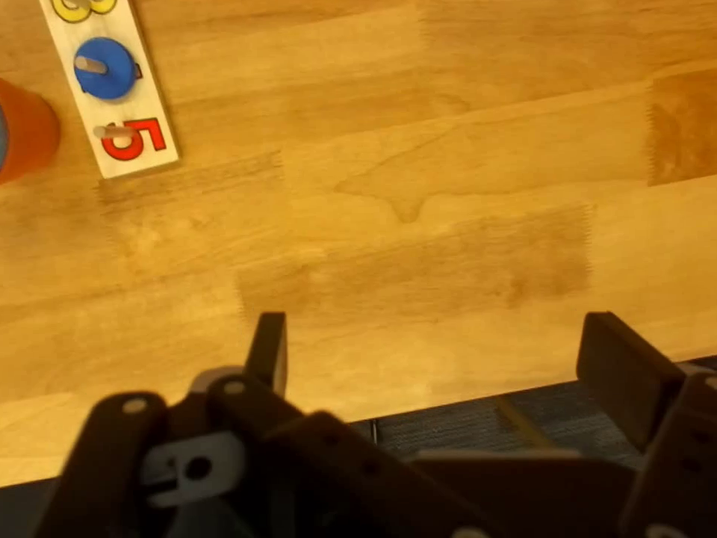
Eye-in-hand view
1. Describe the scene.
A dark gripper reaches over a wooden surface with a dark area beyond its lower edge. At the upper left are a numbered wooden board with pegs and a blue disc, and part of an orange round object at the left edge.
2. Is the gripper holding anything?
No, there is nothing between its fingers.
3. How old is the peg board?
Can't tell from the photo.
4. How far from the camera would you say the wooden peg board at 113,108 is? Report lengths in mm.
Along the camera's viewing axis, the wooden peg board at 113,108 is 362 mm out.
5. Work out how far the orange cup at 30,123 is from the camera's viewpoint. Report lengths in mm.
From where the picture was taken, the orange cup at 30,123 is about 329 mm away.
